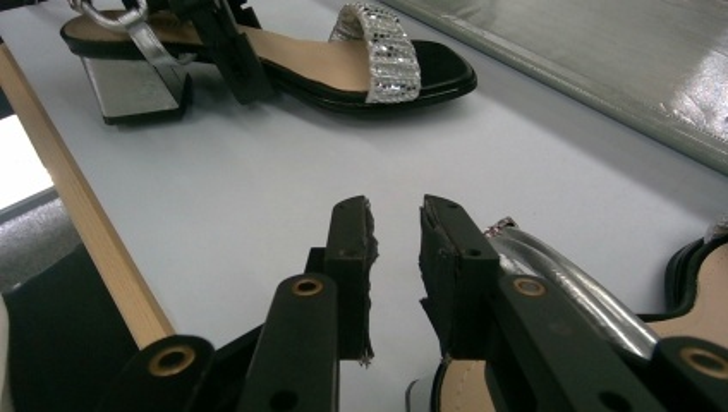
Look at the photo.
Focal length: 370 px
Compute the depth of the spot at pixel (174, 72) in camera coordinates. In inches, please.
It's about 9.1 inches away.

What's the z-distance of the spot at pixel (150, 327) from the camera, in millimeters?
166 millimeters from the camera.

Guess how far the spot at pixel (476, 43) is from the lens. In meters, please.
Around 0.297 meters.

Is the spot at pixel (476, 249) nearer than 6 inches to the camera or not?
Yes.

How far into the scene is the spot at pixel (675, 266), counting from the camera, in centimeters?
That's 17.7 centimeters.

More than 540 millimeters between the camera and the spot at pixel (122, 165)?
No.

